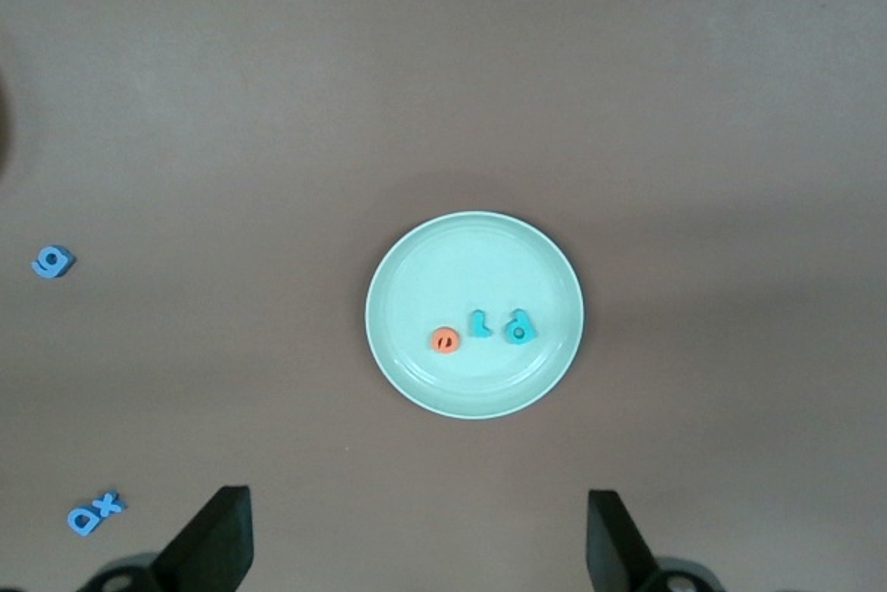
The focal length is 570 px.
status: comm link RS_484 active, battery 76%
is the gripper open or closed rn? It's open.
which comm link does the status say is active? The active comm link is RS_484.
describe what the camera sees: A few small blue, teal and orange letter-shaped pieces are on a plain brownish-grey surface, three of them on a round mint-green plate, with two dark gripper fingers at the bottom edge.
i need the depth for the green plate at (459, 264)
[metres] A rough figure will do. Just the number. 0.53
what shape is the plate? Round
